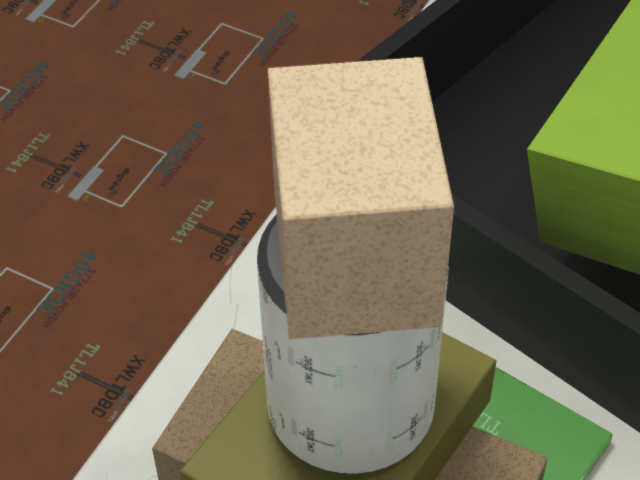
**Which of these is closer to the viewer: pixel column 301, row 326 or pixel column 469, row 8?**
pixel column 301, row 326

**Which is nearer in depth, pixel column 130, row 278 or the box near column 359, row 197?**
the box near column 359, row 197

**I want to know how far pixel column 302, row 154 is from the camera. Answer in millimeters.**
451 mm

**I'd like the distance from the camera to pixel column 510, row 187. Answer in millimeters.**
822 mm

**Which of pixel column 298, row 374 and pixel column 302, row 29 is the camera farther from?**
pixel column 302, row 29

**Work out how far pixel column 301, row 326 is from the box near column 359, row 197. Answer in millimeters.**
64 mm

